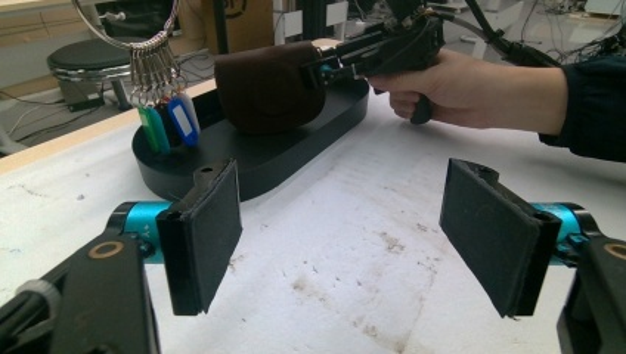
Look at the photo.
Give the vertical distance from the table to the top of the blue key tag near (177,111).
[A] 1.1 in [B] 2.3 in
[B]
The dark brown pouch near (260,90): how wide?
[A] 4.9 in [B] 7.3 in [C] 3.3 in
[C]
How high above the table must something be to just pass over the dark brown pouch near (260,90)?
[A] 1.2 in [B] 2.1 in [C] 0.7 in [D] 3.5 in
[D]
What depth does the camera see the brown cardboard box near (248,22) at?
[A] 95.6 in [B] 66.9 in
[A]
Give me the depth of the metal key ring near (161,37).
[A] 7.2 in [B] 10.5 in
[B]
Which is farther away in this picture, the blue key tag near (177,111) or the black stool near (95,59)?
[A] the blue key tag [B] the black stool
[B]
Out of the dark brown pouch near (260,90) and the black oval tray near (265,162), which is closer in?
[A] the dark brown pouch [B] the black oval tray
[B]
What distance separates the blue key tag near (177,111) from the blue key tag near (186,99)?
0.6 in
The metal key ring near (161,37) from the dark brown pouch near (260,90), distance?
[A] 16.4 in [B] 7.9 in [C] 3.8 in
[C]
